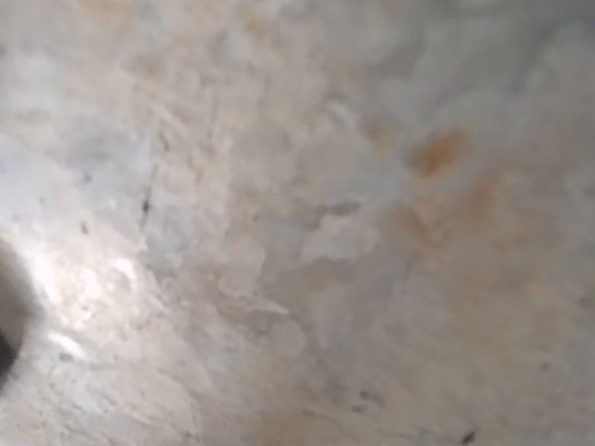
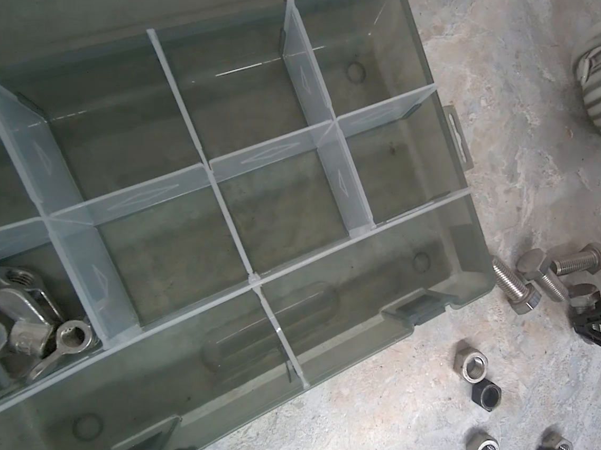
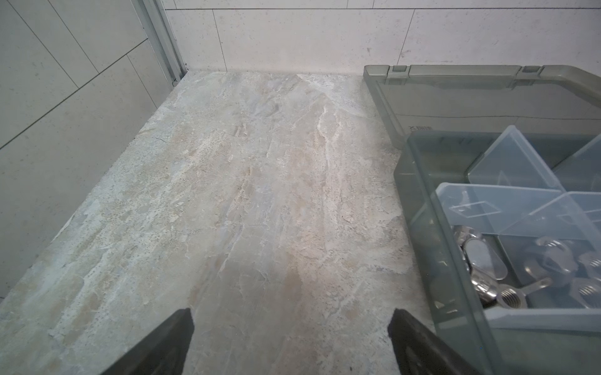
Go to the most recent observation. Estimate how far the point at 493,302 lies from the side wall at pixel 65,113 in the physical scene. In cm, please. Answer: 43.6
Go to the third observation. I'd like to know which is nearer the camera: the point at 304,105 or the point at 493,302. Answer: point at 493,302
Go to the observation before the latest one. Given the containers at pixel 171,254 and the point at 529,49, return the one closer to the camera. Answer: containers at pixel 171,254
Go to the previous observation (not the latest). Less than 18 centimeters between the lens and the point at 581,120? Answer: no
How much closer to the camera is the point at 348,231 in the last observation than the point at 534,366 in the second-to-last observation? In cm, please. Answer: 8.8
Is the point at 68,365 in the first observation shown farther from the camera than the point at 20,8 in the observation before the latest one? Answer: no
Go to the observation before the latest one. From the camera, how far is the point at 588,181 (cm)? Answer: 29.7
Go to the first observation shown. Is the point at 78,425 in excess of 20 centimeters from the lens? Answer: no
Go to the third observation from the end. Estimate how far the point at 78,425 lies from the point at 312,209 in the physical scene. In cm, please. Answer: 4.4
